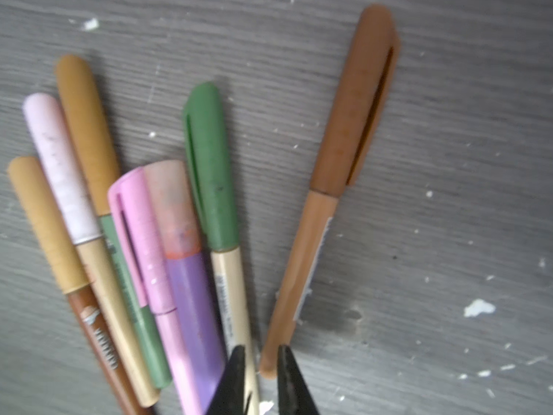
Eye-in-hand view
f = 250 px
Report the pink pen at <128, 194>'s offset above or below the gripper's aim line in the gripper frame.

Up: 0.052 m.

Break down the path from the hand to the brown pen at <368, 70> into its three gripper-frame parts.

Right: 0.032 m, up: 0.091 m, forward: 0.029 m.

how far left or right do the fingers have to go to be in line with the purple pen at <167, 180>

Left: 0.040 m.

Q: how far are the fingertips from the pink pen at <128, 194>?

~0.080 m.

